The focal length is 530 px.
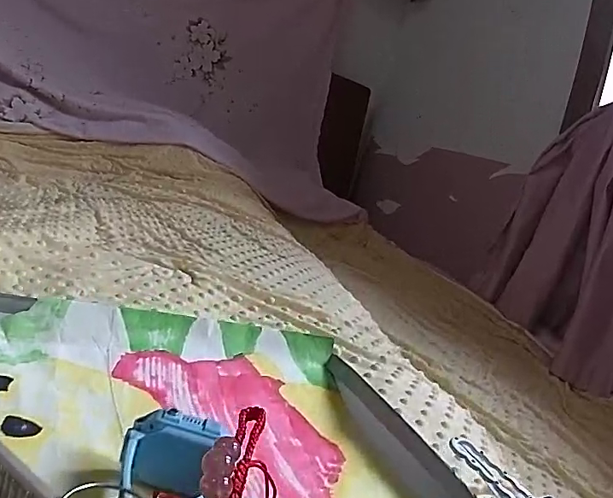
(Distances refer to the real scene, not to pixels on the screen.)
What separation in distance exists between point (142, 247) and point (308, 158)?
1224 mm

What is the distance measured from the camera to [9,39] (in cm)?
123.5

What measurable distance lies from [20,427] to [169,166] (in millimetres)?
1072

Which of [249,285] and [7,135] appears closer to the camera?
[249,285]

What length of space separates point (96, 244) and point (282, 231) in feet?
1.61

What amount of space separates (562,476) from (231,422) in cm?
48.2

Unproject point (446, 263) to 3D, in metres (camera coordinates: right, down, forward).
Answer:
(0.411, 0.028, 1.514)

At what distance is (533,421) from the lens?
0.71 meters

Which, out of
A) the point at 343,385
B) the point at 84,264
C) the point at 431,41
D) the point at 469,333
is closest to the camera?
the point at 343,385

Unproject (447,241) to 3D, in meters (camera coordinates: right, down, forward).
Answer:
(0.420, -0.037, 1.541)

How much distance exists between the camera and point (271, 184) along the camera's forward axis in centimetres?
157.9

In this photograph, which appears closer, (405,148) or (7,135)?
(7,135)

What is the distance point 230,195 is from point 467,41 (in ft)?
3.32

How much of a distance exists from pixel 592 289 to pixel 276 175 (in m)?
0.99

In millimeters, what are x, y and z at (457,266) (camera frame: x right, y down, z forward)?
(432, 35, 1476)

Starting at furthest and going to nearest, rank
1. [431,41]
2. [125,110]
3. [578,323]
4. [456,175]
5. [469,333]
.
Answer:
1. [431,41]
2. [456,175]
3. [125,110]
4. [469,333]
5. [578,323]

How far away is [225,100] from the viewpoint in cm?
169.4

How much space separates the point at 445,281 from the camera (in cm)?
129.8

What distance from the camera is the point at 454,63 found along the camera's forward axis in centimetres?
165.9

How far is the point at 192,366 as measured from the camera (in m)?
0.37

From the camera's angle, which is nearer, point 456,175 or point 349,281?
point 349,281

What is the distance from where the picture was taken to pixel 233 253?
2.530ft

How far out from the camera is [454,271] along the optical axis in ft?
4.83
